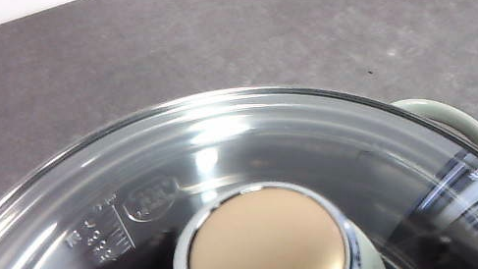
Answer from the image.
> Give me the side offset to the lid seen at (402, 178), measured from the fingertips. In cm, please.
Right: 5 cm
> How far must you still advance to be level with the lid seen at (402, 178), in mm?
About 80 mm
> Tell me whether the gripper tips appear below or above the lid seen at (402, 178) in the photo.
Below
